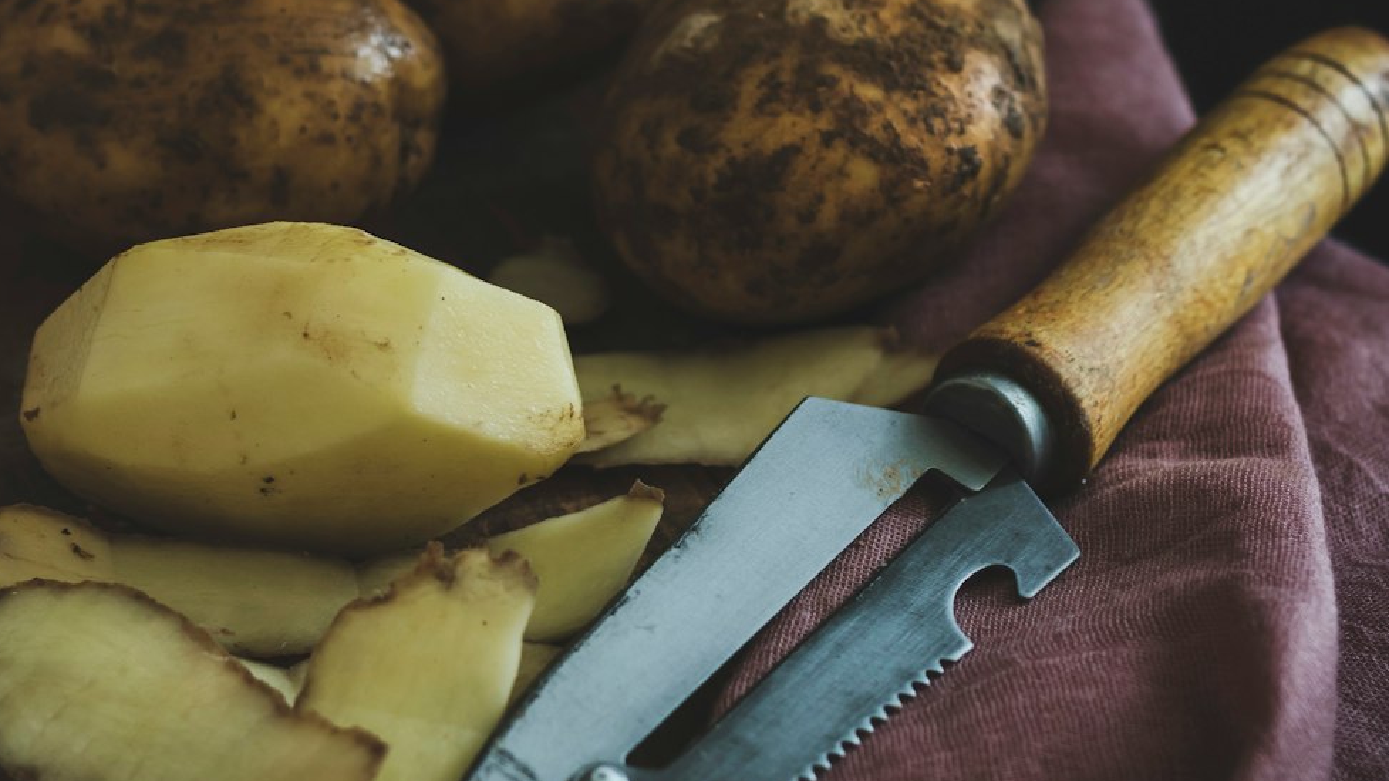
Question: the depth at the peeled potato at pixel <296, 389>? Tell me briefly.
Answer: Estimated at 45 cm.

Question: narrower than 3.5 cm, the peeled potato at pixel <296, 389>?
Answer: No.

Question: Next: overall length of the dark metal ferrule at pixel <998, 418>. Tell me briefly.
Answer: close to 2 cm

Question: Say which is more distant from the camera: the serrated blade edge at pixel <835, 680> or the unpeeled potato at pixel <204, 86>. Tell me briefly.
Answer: That's the unpeeled potato.

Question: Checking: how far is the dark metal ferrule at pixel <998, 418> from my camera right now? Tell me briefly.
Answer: Roughly 47 cm.

